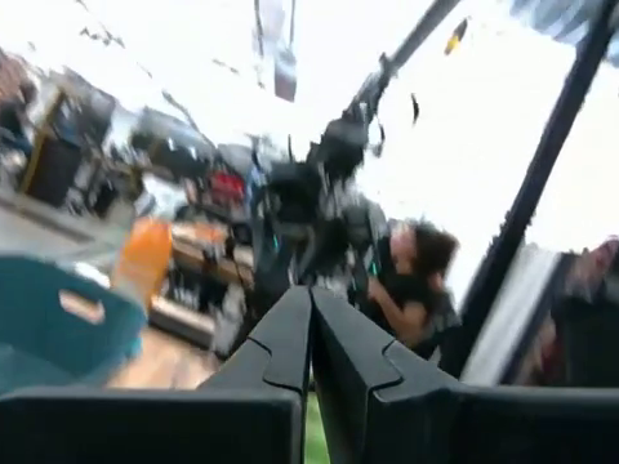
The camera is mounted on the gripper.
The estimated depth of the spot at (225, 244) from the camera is seven feet.
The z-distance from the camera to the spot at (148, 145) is seventeen feet.
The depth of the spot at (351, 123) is two feet.
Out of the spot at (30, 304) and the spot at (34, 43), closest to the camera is the spot at (30, 304).
